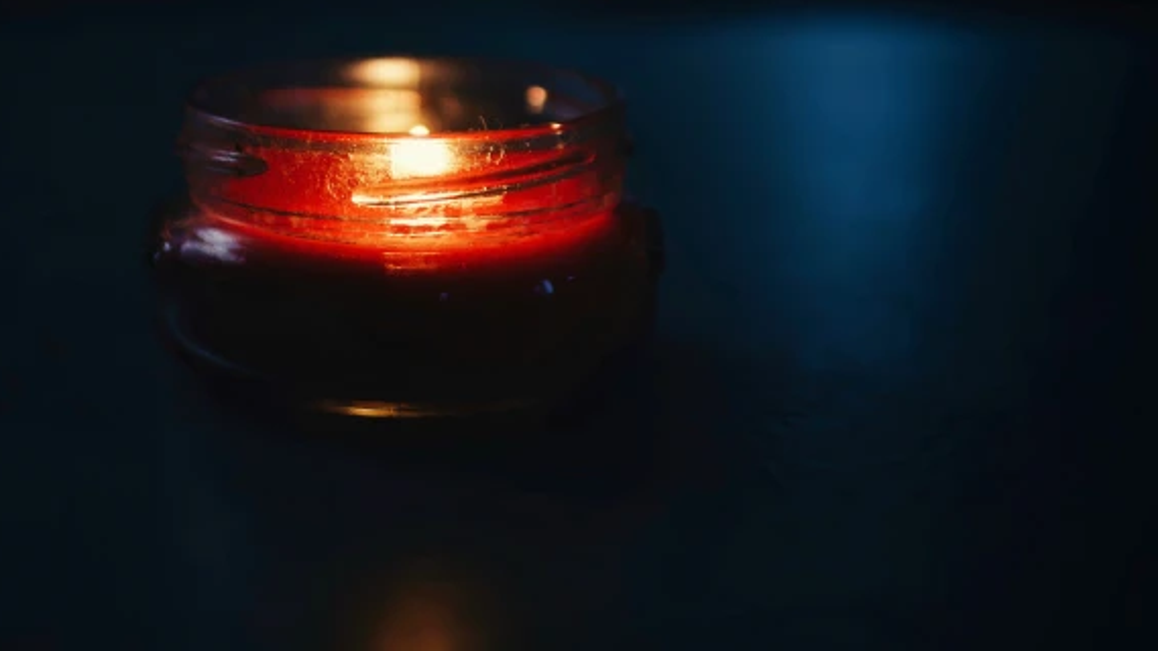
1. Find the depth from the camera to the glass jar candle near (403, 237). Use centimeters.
That's 27.7 cm.
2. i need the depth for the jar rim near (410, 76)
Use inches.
It's about 12.6 in away.
